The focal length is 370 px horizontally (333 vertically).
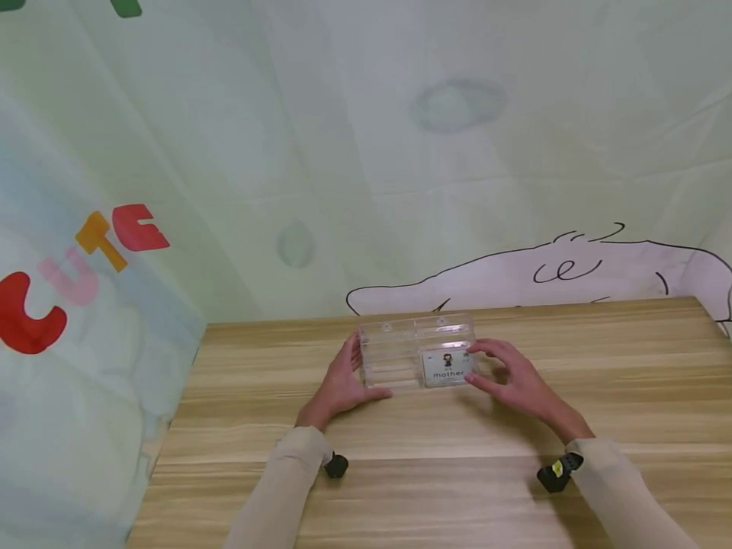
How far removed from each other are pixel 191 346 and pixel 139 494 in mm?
275

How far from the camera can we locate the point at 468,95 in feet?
1.458

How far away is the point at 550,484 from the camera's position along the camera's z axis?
49.0 cm

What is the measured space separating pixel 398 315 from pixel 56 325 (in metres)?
0.553

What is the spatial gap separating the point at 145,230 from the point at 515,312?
691 millimetres

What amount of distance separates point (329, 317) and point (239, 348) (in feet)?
0.625

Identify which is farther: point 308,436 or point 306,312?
point 306,312

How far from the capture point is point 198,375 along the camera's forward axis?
70.2cm

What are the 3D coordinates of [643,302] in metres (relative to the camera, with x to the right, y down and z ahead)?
(0.540, 0.061, 0.731)

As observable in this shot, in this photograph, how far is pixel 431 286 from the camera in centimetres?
70.8

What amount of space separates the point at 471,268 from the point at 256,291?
0.402 meters

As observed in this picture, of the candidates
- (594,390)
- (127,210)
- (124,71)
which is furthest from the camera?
(594,390)

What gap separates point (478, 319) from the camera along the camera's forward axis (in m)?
0.761

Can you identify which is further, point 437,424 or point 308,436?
point 437,424

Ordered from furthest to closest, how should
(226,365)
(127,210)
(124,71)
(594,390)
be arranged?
(226,365) → (594,390) → (127,210) → (124,71)

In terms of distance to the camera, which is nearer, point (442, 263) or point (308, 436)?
point (308, 436)

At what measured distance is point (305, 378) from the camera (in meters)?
0.681

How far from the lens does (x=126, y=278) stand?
57.6cm

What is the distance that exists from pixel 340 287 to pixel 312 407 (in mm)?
240

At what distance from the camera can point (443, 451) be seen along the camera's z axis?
1.867ft

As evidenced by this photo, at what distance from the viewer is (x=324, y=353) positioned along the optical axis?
712 millimetres

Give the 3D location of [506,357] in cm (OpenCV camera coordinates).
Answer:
(21.3, 14.0, 56.6)

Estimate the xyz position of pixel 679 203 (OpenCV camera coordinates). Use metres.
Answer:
(0.468, -0.118, 0.562)
